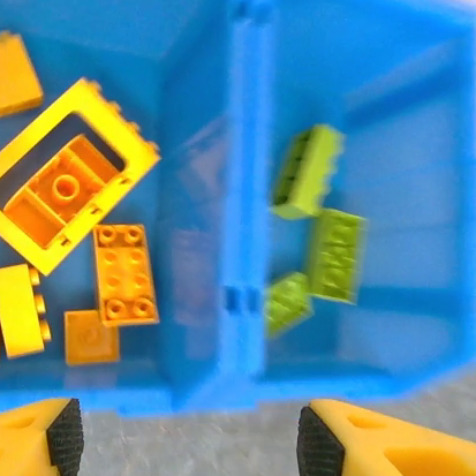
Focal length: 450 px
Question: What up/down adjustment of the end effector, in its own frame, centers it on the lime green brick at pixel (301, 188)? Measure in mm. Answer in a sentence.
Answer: The TCP, moving up or down in gripper coordinates to center on the lime green brick at pixel (301, 188), needs to go 23 mm down.

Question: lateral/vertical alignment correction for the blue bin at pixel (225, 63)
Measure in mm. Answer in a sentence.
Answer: Move the gripper 15 mm to the right and 59 mm up.

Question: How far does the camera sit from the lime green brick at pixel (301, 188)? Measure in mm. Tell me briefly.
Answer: Close to 307 mm.

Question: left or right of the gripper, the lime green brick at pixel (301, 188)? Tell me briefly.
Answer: Right, as far as I can tell.

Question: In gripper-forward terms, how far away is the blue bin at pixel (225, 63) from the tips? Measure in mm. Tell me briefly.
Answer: Around 160 mm to go.

